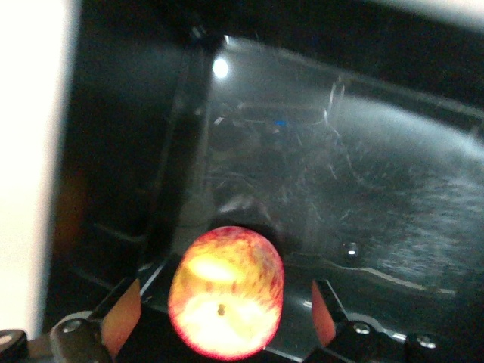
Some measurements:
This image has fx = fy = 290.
(1) Sideways and up-down adjustment to point the claw at the apple near (228, 285)?
Solution: 0 cm to the right / 1 cm up
